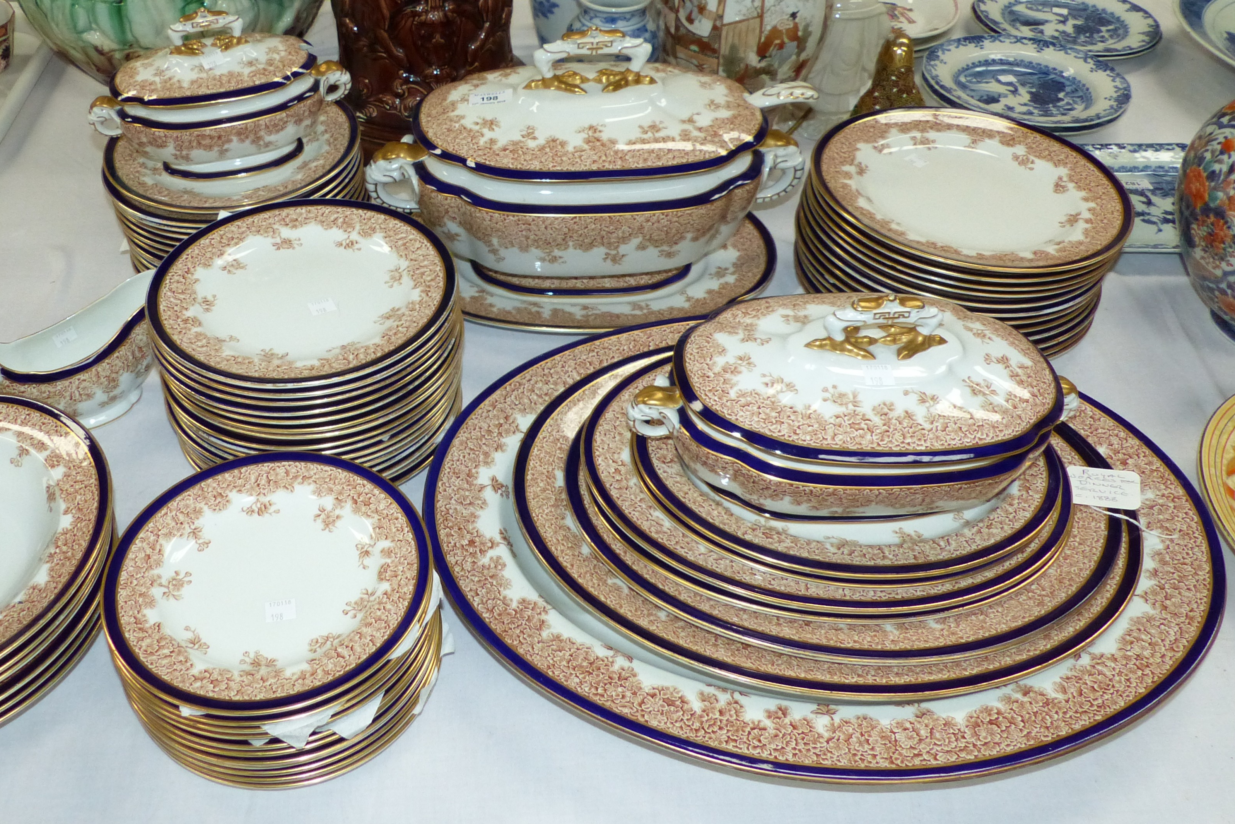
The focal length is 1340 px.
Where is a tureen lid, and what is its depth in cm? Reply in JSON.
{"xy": [866, 377], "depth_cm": 77.8}
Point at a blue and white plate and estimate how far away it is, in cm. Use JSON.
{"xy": [1029, 81], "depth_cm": 142.0}
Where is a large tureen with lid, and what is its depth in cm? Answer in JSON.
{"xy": [588, 163], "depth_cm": 100.3}
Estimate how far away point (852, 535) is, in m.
0.813
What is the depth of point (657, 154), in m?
1.006
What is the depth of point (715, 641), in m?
0.792
